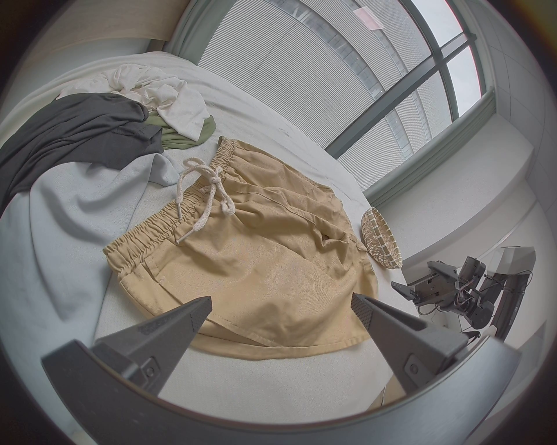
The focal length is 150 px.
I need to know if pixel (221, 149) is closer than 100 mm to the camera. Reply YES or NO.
NO
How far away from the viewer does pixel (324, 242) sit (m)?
0.309 m
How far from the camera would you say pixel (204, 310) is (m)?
0.080 m
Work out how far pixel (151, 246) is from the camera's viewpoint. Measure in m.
0.116 m
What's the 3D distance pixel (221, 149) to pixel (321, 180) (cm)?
43.2 cm
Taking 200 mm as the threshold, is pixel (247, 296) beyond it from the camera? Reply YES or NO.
NO
